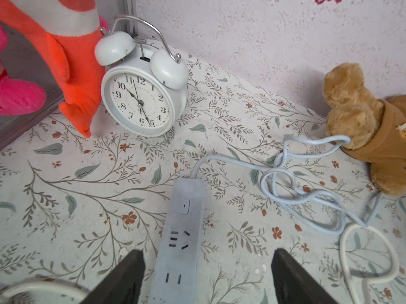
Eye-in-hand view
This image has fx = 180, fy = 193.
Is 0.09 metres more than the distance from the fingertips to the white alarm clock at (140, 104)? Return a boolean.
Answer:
false
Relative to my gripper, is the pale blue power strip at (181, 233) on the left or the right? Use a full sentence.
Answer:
To reach the pale blue power strip at (181, 233), the hand has to go left.
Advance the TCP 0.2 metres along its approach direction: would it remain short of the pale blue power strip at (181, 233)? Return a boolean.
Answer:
false
